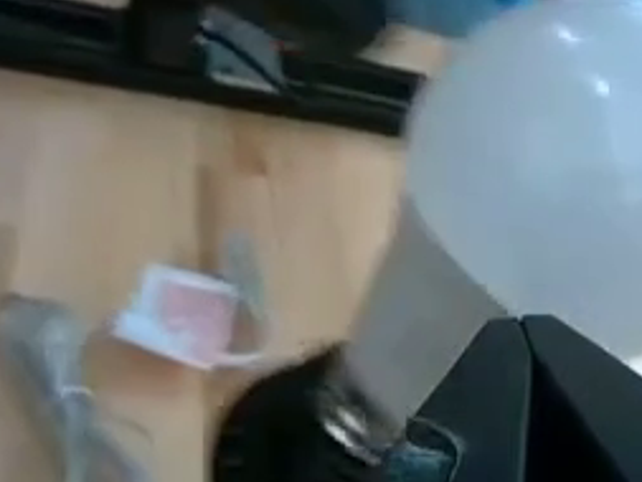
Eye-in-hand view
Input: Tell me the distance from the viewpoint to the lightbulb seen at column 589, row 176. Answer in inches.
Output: 4.3 inches
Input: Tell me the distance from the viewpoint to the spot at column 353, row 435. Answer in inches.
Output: 5.9 inches
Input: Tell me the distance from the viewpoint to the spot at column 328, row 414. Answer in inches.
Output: 5.9 inches
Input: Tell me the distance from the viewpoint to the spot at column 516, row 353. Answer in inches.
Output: 3.5 inches
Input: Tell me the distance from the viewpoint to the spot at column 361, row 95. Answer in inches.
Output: 25.4 inches
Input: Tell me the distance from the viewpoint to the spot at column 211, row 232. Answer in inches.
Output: 20.0 inches
